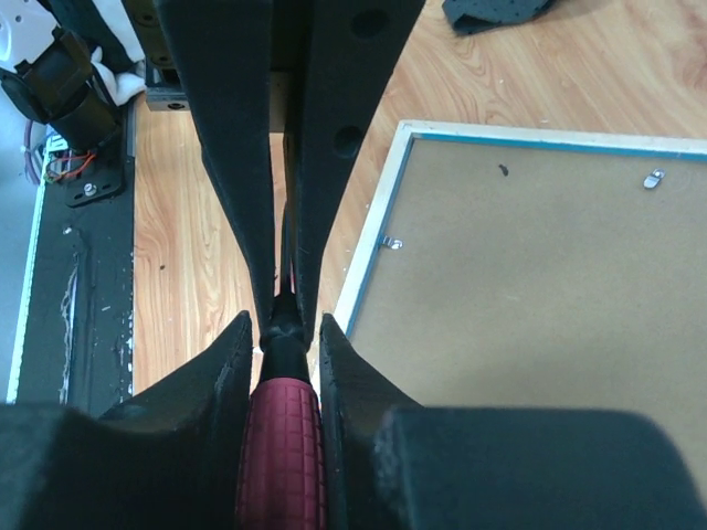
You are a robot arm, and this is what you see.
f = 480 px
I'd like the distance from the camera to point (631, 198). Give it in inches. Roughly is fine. 15 in from the camera.
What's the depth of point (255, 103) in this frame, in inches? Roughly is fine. Somewhere near 4 in.
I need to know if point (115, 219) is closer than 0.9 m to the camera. Yes.
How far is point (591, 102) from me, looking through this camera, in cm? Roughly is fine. Approximately 44 cm.
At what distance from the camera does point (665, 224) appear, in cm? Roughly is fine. I'd estimate 36 cm.
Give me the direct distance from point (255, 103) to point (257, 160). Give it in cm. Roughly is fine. It's about 2 cm.
